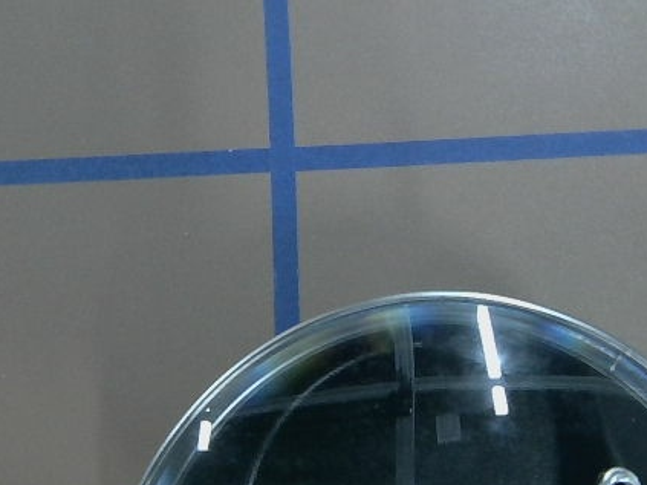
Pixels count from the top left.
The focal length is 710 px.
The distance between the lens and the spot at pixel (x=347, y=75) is 12 inches.
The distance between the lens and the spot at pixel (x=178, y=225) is 11 inches.
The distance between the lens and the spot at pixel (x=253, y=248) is 11 inches.
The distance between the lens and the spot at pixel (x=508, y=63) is 11 inches.
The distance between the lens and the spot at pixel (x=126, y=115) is 12 inches.
